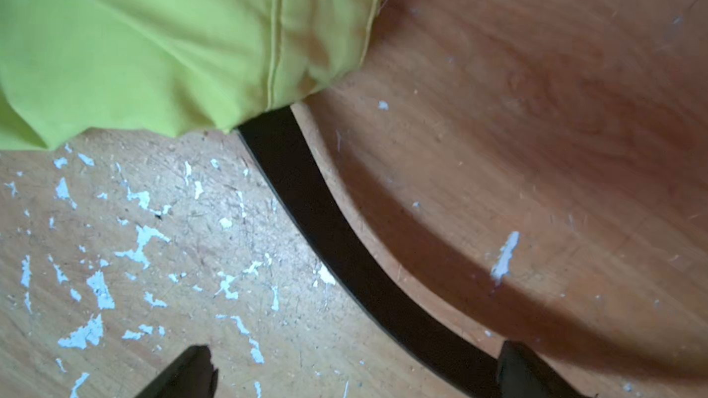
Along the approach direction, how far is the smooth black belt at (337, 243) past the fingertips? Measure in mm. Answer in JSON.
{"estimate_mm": 66}
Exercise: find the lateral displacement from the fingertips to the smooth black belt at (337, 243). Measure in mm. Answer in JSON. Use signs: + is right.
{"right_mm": -10}
